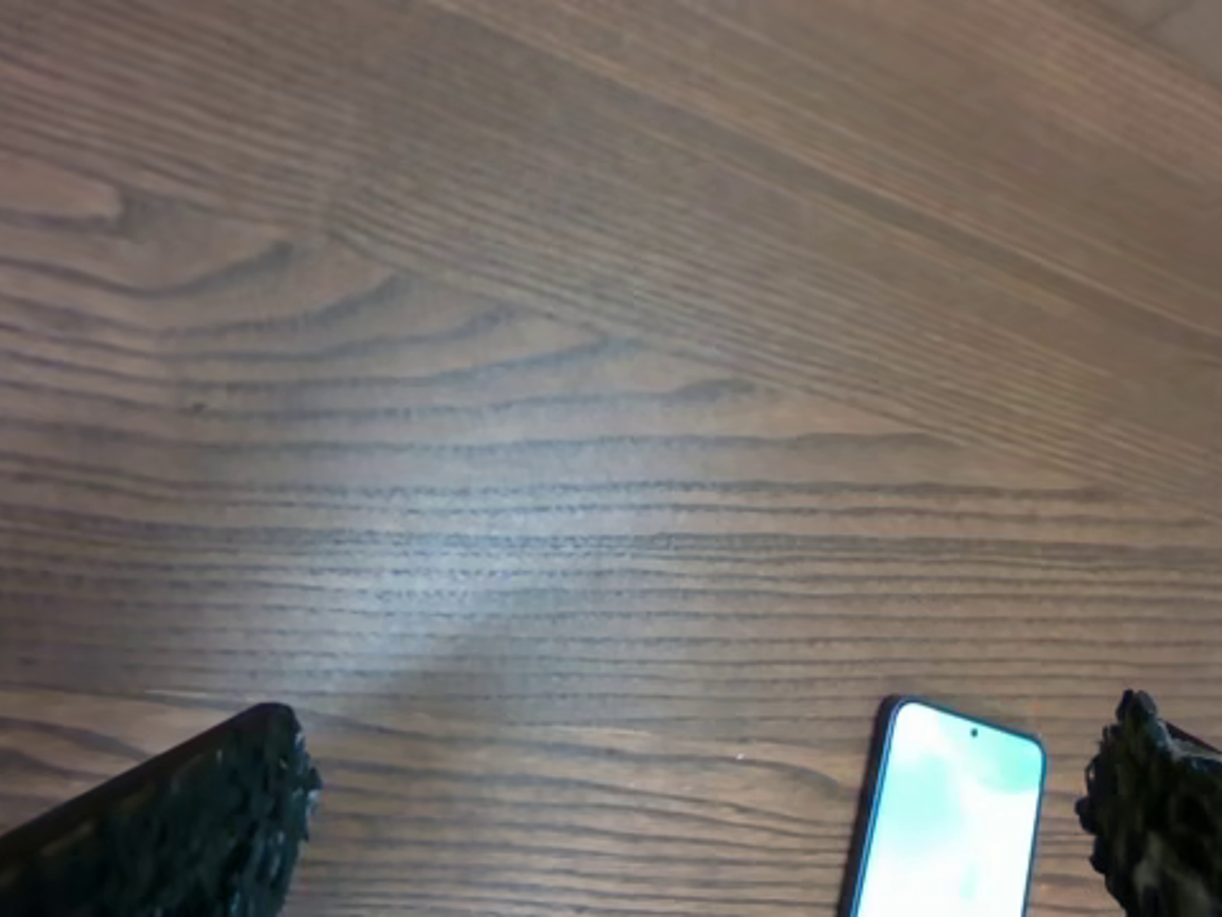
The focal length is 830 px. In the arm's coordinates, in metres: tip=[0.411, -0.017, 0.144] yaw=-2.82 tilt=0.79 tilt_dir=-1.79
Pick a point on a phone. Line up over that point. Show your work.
Phone: at (945, 841)
Where the gripper would land: (455, 679)
Gap right in the picture: about 0.167 m
Gap up in the picture: about -0.057 m
Picture right, in the arm's axes = (cos(yaw), sin(yaw)) = (cos(-2.82), sin(-2.82)) = (-0.949, -0.316)
Picture up, in the arm's axes = (-sin(yaw), cos(yaw)) = (0.316, -0.949)
Move = gap right * picture right + gap up * picture up = 0.167 * (-0.949, -0.316) + (-0.057) * (0.316, -0.949) = (-0.176, 0.001) m
Goal = tip + move = (0.411, -0.017) + (-0.176, 0.001) = (0.235, -0.016) m
Length of the move = sqrt((-0.176)^2 + 0.001^2) = 0.176 m
Already lined up (within 0.02 m)? 0.176 >= 0.02, so no
